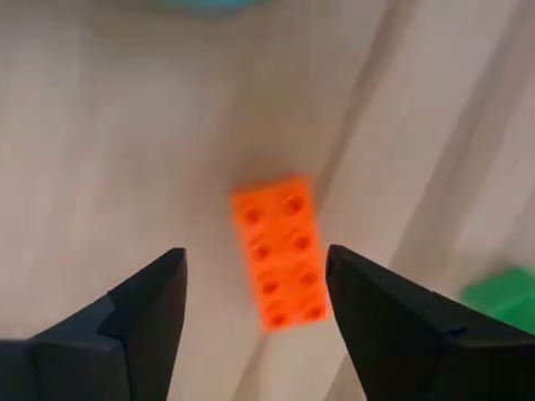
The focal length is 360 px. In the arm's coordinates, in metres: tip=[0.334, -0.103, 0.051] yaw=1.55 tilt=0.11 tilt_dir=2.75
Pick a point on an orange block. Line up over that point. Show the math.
Orange block: at (280, 255)
Where the gripper would land: (245, 234)
Error right in the image: about 0.014 m
Error up in the image: about -0.009 m
Image right, in the arm's axes = (cos(yaw), sin(yaw)) = (cos(1.55), sin(1.55)) = (0.021, 1.000)
Image up, in the arm's axes = (-sin(yaw), cos(yaw)) = (-1.000, 0.021)
Move = error right * image right + error up * image up = 0.014 * (0.021, 1.000) + (-0.009) * (-1.000, 0.021) = (0.009, 0.014) m
New position = tip + move = (0.334, -0.103) + (0.009, 0.014) = (0.343, -0.089) m
Length of the move = sqrt(0.009^2 + 0.014^2) = 0.017 m
Lined up already (within 0.02 m)? 0.017 < 0.02, so yes
